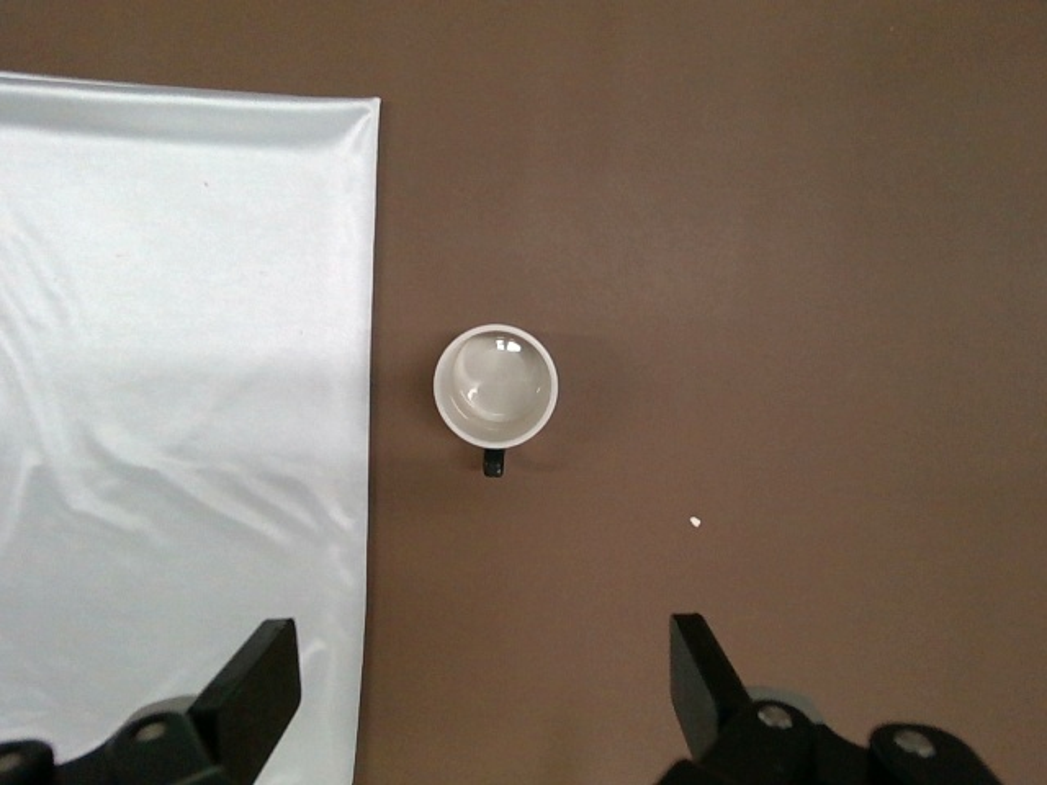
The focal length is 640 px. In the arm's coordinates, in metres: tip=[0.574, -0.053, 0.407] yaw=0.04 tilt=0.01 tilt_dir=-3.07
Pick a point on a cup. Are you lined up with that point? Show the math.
Cup: at (496, 385)
Spot straight below the gripper: (517, 409)
Error right in the picture ≈ -0.018 m
Error up in the picture ≈ 0.022 m
Picture right, in the arm's axes = (cos(yaw), sin(yaw)) = (cos(0.04), sin(0.04)) = (0.999, 0.040)
Picture up, in the arm's axes = (-sin(yaw), cos(yaw)) = (-0.040, 0.999)
Move = error right * picture right + error up * picture up = -0.018 * (0.999, 0.040) + 0.022 * (-0.040, 0.999) = (-0.019, 0.021) m
Goal = tip + move = (0.574, -0.053) + (-0.019, 0.021) = (0.555, -0.032) m
Length of the move = sqrt((-0.019)^2 + 0.021^2) = 0.028 m
Lined up (within 0.02 m)? 0.028 >= 0.02, so no
